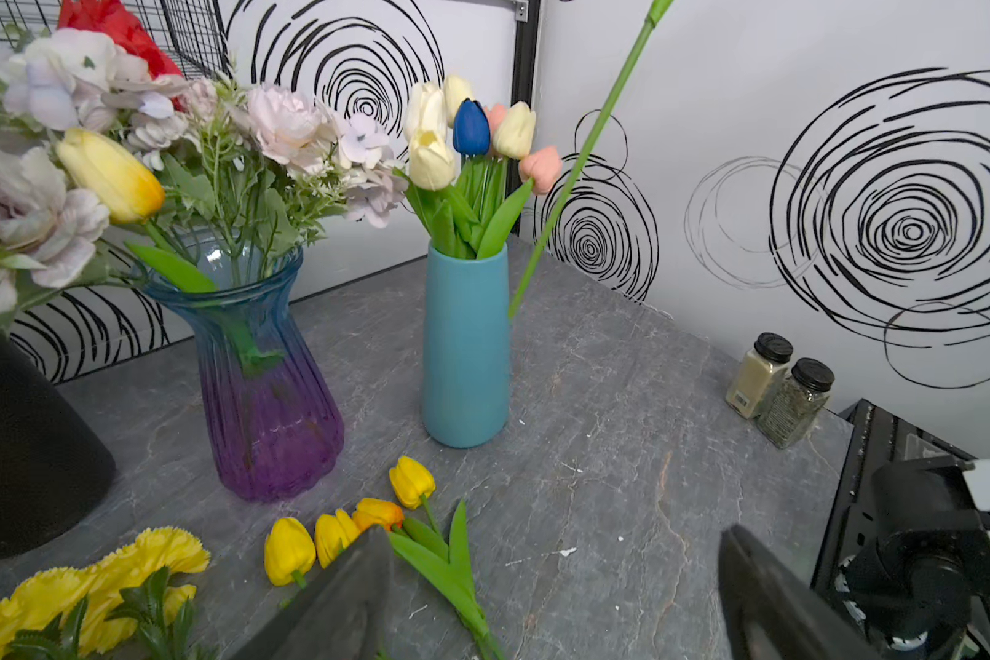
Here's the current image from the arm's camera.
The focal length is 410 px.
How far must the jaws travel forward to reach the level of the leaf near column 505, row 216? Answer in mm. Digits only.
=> 295
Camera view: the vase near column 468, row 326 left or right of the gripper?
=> left
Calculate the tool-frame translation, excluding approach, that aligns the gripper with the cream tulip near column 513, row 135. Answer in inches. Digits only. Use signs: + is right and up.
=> (-1.4, 2.0)
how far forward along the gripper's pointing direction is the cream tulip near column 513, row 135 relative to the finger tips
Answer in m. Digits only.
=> 0.311
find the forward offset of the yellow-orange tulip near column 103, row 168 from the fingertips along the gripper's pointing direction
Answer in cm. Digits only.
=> 16.0
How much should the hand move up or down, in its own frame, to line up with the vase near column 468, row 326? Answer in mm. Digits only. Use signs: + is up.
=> -102
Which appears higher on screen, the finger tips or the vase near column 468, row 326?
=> the vase near column 468, row 326
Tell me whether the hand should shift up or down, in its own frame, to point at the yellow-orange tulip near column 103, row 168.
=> up
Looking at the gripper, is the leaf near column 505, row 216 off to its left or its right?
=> left
